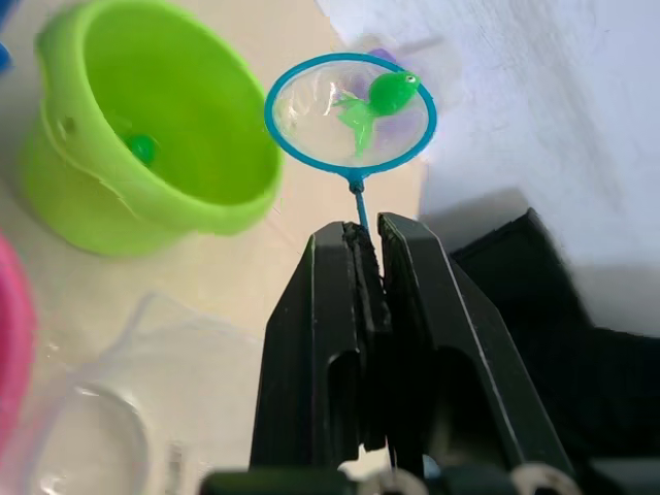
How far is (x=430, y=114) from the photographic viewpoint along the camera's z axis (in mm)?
174

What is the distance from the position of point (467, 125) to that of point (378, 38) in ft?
0.694

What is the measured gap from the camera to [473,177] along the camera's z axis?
767 mm

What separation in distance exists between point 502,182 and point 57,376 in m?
0.748

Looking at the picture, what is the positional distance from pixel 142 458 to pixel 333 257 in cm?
21.7

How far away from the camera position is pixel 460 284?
0.065 m

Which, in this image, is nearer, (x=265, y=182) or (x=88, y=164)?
(x=88, y=164)

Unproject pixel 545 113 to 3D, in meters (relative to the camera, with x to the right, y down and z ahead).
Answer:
(0.355, -0.216, 0.661)

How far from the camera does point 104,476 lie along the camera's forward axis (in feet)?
0.672

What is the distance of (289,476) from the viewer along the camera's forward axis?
0.178ft

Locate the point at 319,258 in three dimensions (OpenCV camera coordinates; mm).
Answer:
(-2, 2, 71)

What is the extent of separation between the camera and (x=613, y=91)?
0.609 metres

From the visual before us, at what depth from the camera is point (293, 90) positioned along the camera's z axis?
183mm

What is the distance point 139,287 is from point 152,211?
0.093m

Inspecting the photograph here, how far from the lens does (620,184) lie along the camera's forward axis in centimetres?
70.9

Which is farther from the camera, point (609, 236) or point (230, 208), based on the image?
point (609, 236)

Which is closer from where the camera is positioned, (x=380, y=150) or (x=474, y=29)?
(x=380, y=150)

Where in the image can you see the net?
[351, 110]
